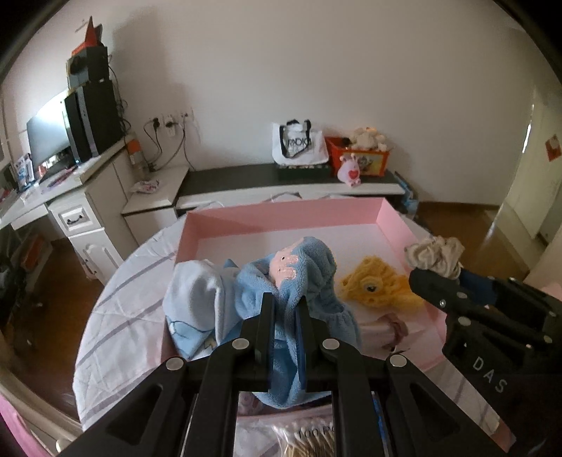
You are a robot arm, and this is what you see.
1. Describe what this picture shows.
A robot's black gripper is held over an open pink box of soft toys and cloth-like items on a table, in a room with a desk, a low dark-topped cabinet and a white bag by the wall.
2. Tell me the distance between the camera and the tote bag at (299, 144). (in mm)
1077 millimeters
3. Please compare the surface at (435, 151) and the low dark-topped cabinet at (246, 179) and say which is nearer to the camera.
the low dark-topped cabinet at (246, 179)
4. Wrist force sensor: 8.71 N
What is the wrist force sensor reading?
8.71 N
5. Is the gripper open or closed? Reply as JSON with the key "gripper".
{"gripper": "closed"}
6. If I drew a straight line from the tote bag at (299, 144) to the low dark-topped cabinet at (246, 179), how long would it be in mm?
337 millimeters
